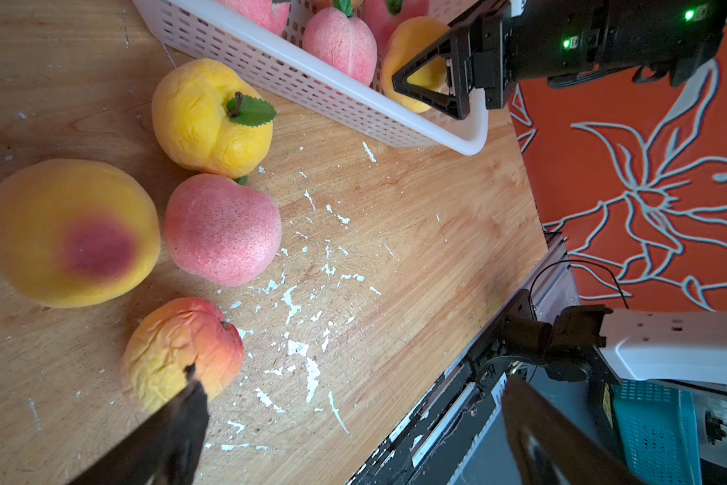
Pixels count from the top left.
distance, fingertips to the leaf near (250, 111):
6.8 in.
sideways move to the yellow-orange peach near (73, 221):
5.3 in left.
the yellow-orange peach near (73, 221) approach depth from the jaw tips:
2.6 in.
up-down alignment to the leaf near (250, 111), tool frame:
2.8 in up.
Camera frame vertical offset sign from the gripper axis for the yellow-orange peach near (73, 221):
Up.
